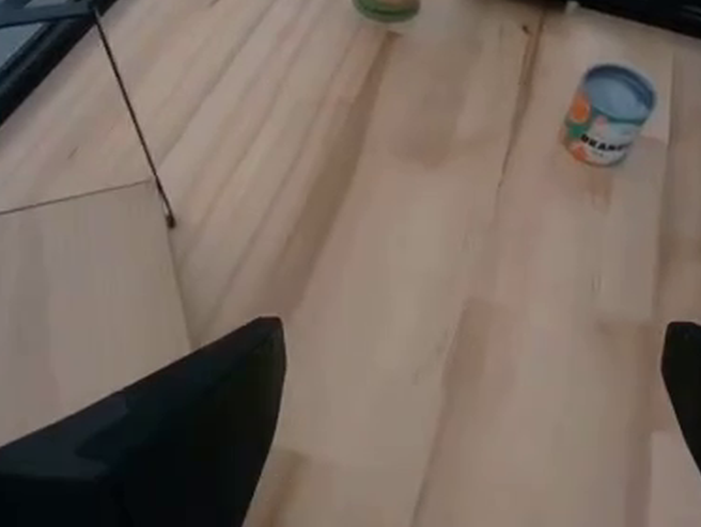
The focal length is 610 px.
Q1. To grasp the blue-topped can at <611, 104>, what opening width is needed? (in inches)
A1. Approximately 2.4 in.

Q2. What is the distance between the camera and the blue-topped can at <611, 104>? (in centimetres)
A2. Depth: 48.8 cm.

